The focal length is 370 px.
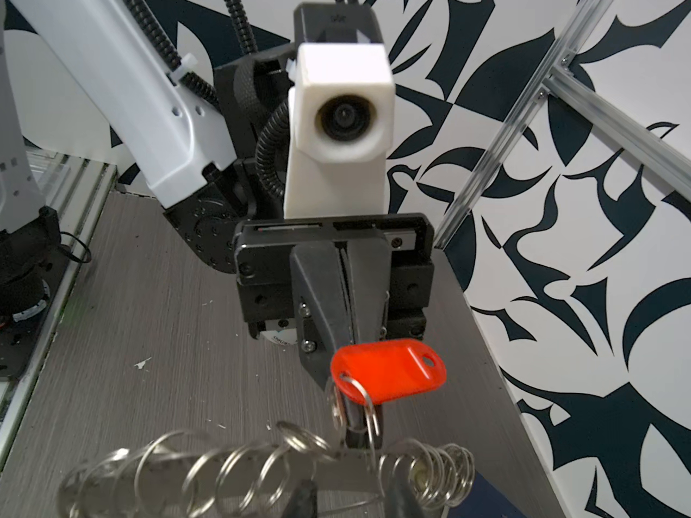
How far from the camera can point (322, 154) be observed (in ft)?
0.458

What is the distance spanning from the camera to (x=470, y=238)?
866 mm

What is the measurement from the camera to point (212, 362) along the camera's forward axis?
50.0cm

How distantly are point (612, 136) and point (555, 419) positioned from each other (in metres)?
0.438

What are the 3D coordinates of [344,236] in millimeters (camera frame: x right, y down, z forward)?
(0, -9, 172)

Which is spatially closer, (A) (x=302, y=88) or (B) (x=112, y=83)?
(A) (x=302, y=88)

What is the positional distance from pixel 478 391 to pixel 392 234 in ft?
1.795

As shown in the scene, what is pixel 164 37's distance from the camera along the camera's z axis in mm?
253

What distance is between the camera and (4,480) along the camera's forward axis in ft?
1.130

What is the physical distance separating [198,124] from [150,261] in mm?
396

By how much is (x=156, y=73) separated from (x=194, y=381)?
1.165ft

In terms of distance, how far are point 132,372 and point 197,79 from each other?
0.354 meters

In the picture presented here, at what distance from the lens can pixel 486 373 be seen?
67.3 centimetres

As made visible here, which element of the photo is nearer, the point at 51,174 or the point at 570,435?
the point at 570,435

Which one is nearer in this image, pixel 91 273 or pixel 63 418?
pixel 63 418

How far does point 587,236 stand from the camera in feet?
1.996

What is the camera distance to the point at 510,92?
2.430 ft

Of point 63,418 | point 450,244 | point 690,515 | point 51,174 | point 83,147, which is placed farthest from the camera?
point 450,244

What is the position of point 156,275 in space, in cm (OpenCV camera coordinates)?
(-28.8, 2.6, 56.7)

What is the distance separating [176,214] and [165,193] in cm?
1.6

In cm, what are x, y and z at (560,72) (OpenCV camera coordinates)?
(39.0, -31.4, 67.6)

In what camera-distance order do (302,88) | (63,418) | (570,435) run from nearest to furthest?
1. (302,88)
2. (63,418)
3. (570,435)

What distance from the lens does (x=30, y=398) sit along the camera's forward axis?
1.318 feet
